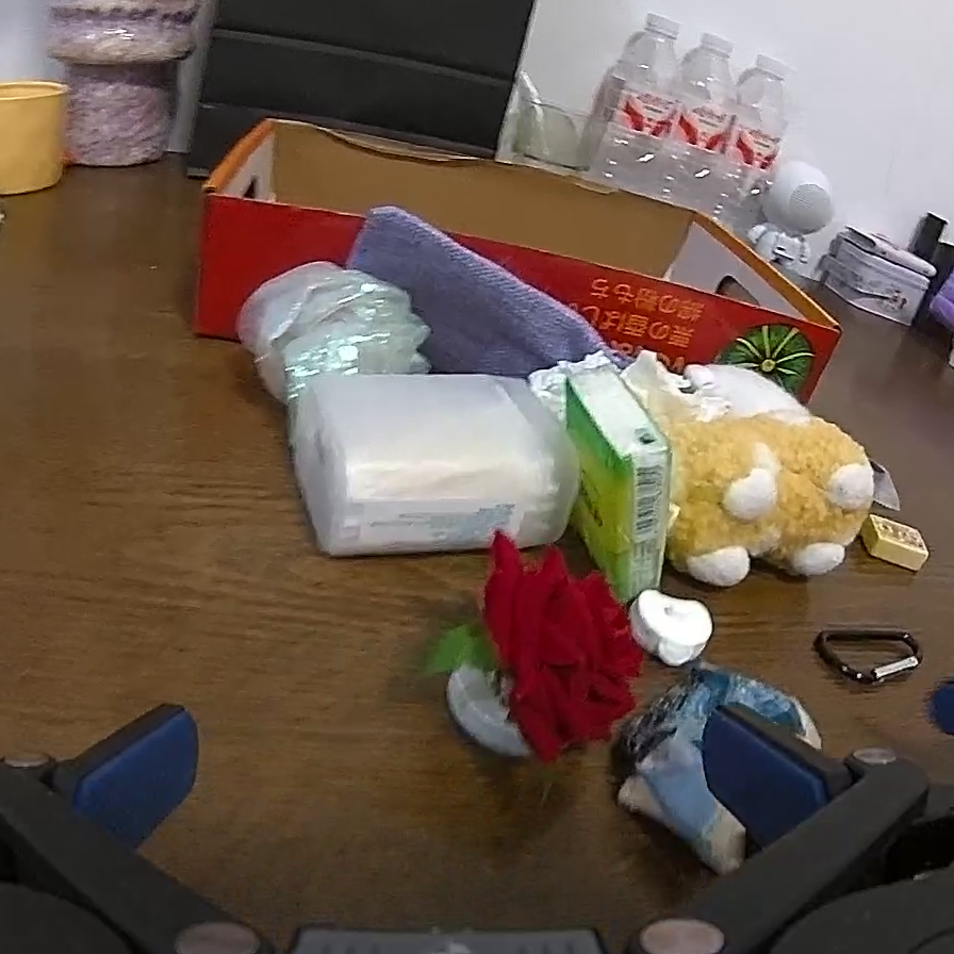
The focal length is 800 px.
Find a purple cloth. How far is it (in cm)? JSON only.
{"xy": [467, 303], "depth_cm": 31.3}
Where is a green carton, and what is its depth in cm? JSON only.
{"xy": [617, 474], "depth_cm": 23.7}
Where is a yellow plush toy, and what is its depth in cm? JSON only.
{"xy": [766, 484], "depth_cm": 26.6}
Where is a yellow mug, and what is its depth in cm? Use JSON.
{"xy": [10, 133], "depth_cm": 46.5}
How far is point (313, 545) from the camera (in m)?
0.261
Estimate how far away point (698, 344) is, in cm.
38.1
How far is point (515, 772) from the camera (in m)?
0.205
